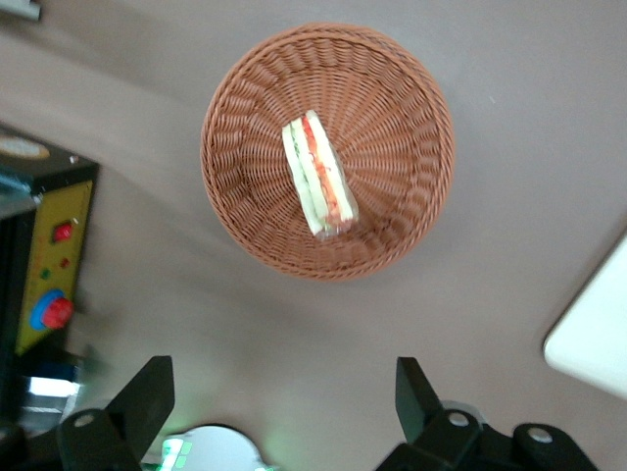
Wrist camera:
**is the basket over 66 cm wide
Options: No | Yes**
No

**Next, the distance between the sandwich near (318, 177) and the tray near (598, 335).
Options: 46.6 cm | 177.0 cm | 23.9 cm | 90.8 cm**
46.6 cm

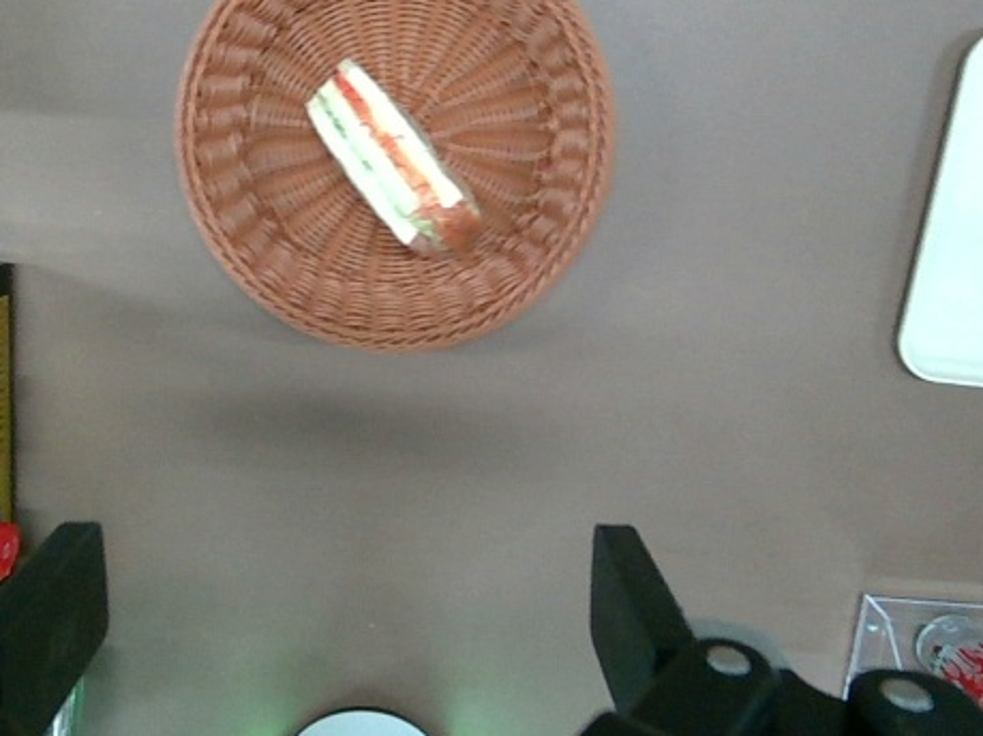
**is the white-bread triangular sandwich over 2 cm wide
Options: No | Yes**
Yes

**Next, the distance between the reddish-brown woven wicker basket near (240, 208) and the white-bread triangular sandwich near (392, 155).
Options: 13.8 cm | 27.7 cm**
13.8 cm

